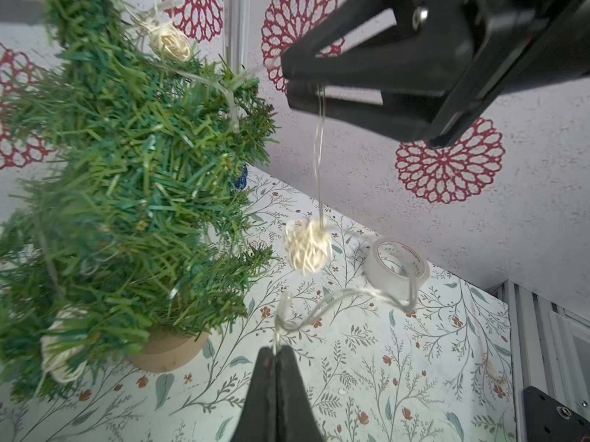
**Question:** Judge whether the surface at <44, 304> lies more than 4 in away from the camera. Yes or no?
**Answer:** yes

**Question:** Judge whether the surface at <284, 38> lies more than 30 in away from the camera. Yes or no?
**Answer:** no

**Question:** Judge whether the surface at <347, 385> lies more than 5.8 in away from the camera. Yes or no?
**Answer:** yes

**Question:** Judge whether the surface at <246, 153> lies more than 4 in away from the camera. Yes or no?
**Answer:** yes

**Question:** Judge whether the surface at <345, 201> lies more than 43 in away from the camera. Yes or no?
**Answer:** no

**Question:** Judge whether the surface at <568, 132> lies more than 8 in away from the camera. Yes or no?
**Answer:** yes

